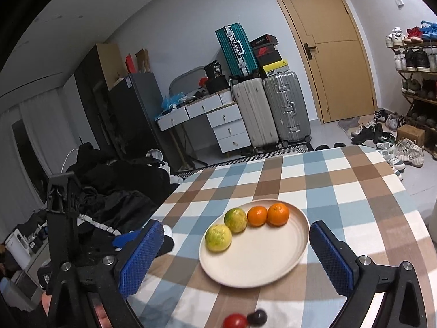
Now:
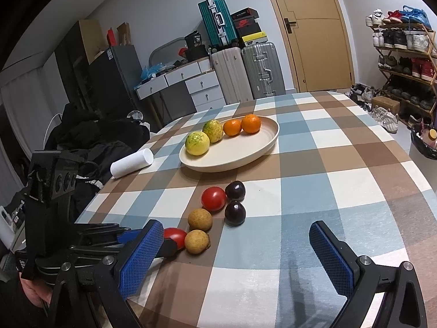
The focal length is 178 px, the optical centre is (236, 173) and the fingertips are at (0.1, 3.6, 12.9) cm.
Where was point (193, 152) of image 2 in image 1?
[214, 249]
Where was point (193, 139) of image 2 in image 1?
[213, 238]
